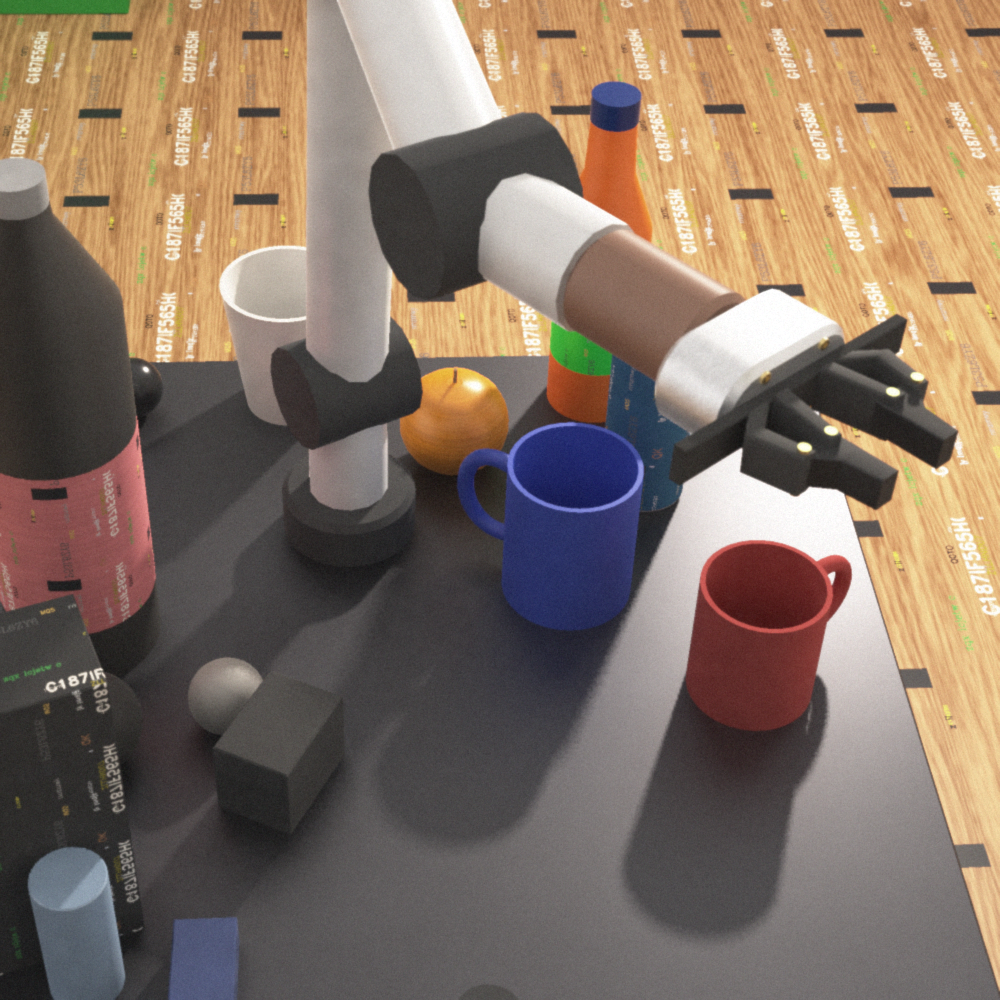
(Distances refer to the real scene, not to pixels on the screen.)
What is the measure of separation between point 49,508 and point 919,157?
1973 millimetres

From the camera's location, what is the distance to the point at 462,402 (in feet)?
3.896

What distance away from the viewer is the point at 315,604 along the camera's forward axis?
3.734 ft

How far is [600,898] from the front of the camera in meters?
0.987

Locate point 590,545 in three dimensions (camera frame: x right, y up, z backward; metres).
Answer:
(0.052, -0.026, -1.084)

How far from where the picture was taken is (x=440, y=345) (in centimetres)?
234.9

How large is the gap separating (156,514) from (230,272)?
165 millimetres

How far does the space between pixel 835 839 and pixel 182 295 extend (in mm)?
1565

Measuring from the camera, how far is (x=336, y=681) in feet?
3.585

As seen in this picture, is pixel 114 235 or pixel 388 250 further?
pixel 114 235

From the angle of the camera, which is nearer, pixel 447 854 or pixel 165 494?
pixel 447 854

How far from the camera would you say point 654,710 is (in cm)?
108.5

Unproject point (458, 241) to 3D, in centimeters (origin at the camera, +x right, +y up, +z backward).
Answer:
(-1.6, 10.3, -75.6)

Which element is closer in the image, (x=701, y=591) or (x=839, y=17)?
(x=701, y=591)

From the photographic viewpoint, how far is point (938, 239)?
2560mm

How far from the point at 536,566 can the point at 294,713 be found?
0.177 m

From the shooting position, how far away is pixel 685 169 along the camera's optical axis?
8.752ft

